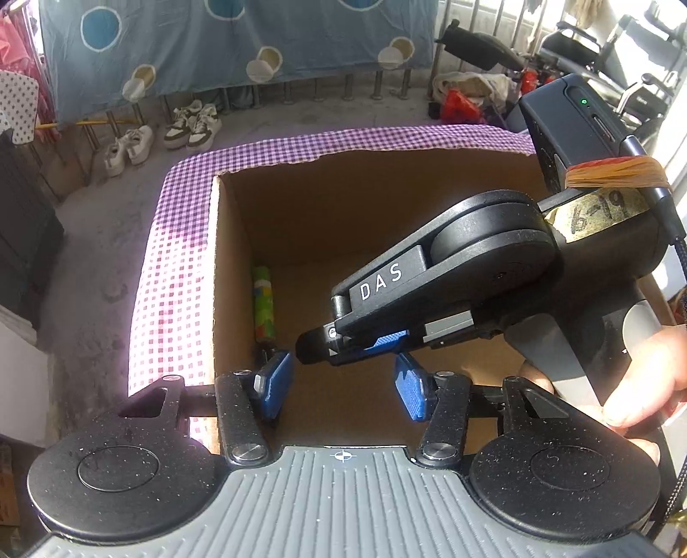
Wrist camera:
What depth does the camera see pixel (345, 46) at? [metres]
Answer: It's 1.056 m away.
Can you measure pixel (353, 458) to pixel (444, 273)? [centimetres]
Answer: It's about 5.6 cm.
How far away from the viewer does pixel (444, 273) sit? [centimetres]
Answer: Somewhere near 9.0 cm.
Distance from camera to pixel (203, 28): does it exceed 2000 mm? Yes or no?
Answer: No.
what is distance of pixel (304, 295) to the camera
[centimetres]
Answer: About 25.8 cm.
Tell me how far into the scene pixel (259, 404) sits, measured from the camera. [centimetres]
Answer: I'd say 9.2 cm.
